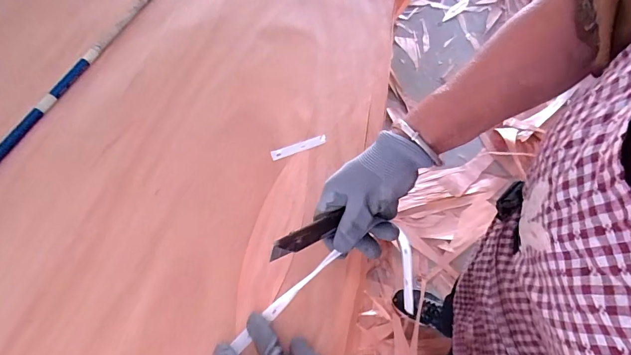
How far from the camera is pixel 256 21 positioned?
57.4cm

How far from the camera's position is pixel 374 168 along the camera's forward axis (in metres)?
0.320

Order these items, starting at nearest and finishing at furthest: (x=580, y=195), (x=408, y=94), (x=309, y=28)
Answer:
1. (x=580, y=195)
2. (x=309, y=28)
3. (x=408, y=94)

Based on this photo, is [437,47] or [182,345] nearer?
[182,345]

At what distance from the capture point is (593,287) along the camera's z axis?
188 mm

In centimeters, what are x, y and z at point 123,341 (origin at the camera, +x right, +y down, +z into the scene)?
(-19.4, 16.6, 36.3)

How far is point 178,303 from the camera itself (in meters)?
0.380

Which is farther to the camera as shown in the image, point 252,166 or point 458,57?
point 458,57

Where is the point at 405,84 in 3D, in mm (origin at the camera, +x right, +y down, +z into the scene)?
(397, -408, 1576)

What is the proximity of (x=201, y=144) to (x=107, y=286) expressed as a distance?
0.195 metres

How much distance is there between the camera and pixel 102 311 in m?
0.376

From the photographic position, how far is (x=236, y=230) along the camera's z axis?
0.417 meters

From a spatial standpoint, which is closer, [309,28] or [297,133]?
[297,133]

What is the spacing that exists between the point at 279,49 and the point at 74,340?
1.479 ft

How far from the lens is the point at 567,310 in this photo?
0.208 meters

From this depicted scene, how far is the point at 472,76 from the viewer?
0.310 metres

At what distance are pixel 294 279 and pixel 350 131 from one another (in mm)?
208

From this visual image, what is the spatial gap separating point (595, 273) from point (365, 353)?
988 millimetres

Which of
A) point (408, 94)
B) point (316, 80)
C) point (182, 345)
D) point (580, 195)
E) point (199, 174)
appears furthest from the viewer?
point (408, 94)

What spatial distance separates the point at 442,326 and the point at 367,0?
902mm

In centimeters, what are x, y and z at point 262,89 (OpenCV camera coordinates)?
(-7.5, -12.5, 51.4)

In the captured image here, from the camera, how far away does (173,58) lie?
538mm

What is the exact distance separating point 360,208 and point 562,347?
0.560 feet
